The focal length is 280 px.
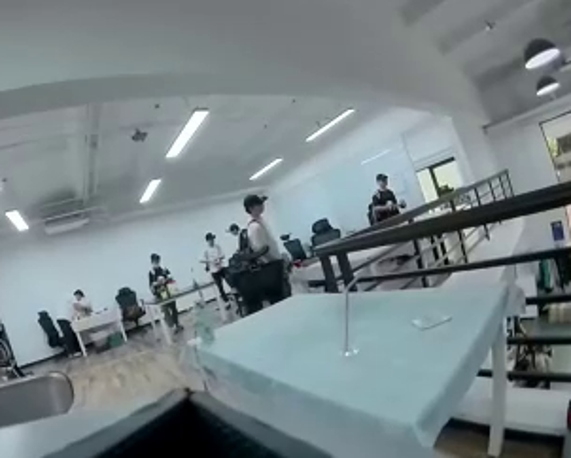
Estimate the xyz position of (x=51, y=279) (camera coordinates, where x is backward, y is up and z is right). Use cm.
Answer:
(-449.7, -98.9, -473.4)

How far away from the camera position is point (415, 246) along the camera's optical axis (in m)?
2.640

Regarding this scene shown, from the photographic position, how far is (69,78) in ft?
3.209

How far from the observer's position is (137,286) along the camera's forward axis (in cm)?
552.8

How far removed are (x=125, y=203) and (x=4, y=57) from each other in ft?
17.100

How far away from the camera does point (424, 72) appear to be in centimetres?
374.3

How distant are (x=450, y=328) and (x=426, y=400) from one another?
328 mm

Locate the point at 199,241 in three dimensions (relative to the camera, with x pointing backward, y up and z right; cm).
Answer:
(-647.0, -27.6, -199.3)

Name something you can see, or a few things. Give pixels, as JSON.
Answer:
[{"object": "straw", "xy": [346, 324]}]

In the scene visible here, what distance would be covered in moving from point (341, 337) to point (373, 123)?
17.975 ft

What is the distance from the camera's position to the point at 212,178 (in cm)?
605.3

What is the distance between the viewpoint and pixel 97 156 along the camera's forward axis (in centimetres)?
391.0

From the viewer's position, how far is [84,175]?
405.2 centimetres

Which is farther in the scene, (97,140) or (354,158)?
(354,158)

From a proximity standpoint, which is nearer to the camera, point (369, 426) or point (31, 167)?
point (369, 426)

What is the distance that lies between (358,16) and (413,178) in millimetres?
3115

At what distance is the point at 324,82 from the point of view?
212.9cm

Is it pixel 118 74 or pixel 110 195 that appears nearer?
pixel 118 74
